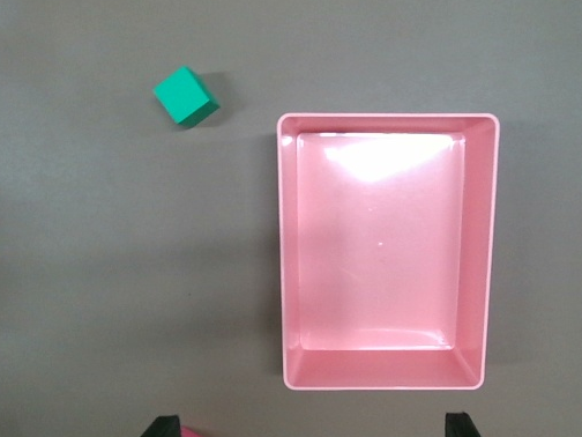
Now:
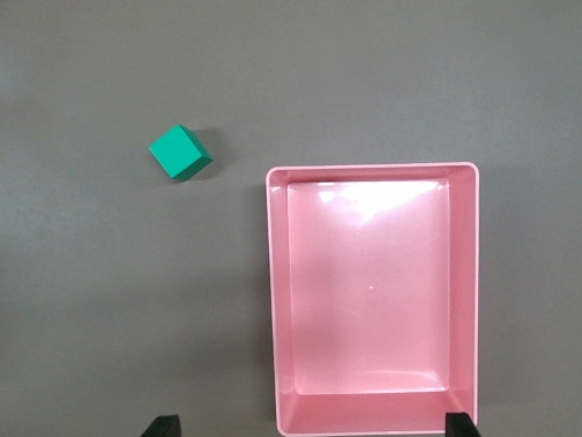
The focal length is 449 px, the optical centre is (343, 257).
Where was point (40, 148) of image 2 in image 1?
[38, 89]
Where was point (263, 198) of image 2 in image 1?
[274, 147]
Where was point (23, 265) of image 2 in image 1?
[23, 212]
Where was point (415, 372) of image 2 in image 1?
[421, 330]
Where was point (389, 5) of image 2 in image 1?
out of view
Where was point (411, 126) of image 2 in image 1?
[428, 76]
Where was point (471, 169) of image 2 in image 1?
[491, 121]
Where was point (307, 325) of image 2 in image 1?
[315, 280]
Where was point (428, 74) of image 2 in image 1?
[449, 20]
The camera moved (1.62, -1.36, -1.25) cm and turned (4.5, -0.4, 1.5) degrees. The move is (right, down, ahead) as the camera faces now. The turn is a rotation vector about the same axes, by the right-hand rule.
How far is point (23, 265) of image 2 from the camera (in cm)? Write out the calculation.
In image 1: (23, 212)
Lens distortion: small
Without the rotation = (23, 212) rotated by (-4.5, 0.4, -1.5) degrees = (28, 256)
Parallax in y = 256 − 265 = -9 px, too small to triangulate
Depth by eye ≈ 61.8 cm
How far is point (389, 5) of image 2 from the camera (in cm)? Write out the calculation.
In image 1: out of view, so can't triangulate
Depth by eye ≈ 57.5 cm
